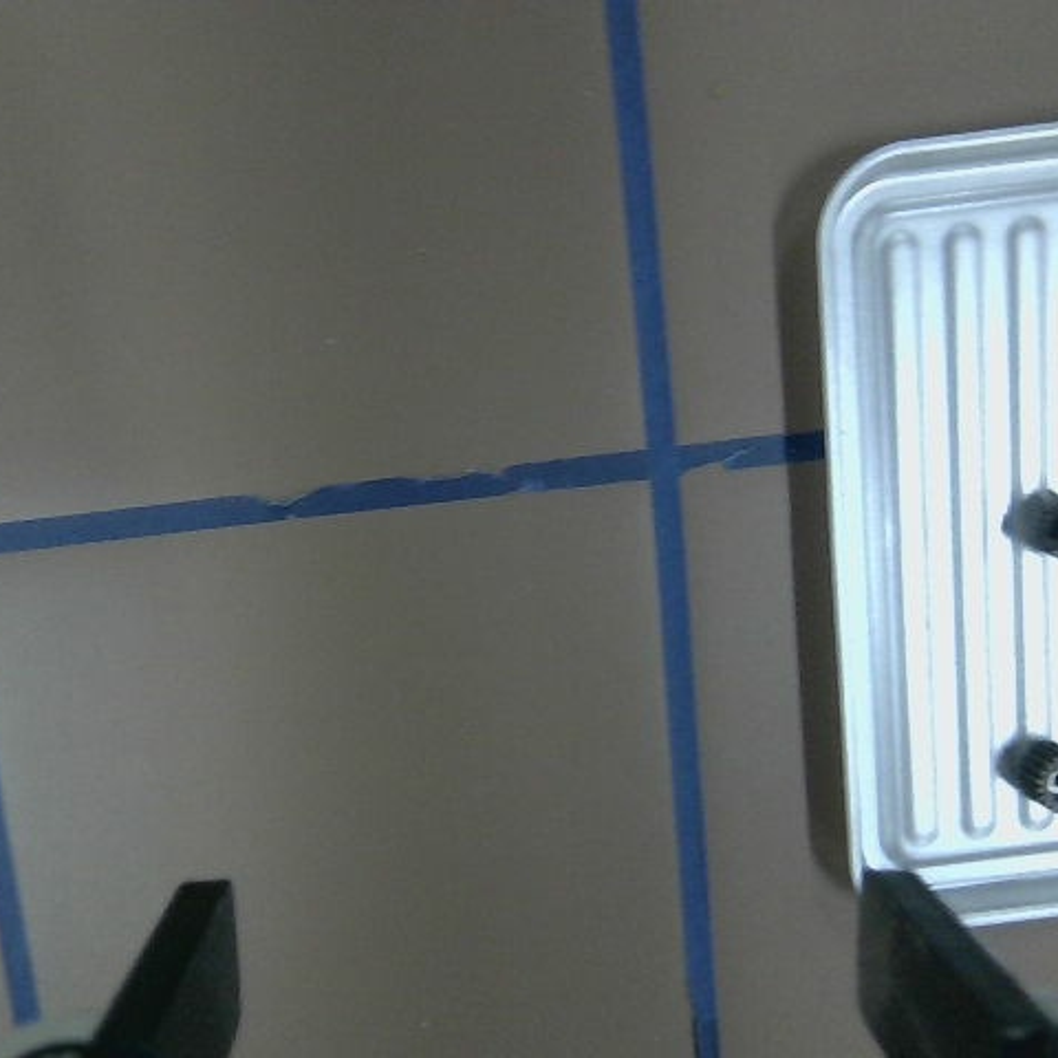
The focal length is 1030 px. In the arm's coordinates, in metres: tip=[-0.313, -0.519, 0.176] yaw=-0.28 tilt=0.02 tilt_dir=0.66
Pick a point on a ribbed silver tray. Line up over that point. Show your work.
Ribbed silver tray: at (924, 441)
Where the gripper would land: (496, 646)
Offset right in the picture: about 0.140 m
Offset up in the picture: about 0.066 m
Picture right, in the arm's axes = (cos(yaw), sin(yaw)) = (cos(-0.28), sin(-0.28)) = (0.961, -0.276)
Picture up, in the arm's axes = (-sin(yaw), cos(yaw)) = (0.276, 0.961)
Move = offset right * picture right + offset up * picture up = 0.140 * (0.961, -0.276) + 0.066 * (0.276, 0.961) = (0.153, 0.025) m
Goal = tip + move = (-0.313, -0.519) + (0.153, 0.025) = (-0.160, -0.494) m
Length of the move = sqrt(0.153^2 + 0.025^2) = 0.155 m
Lined up already (within 0.02 m)? 0.155 >= 0.02, so no
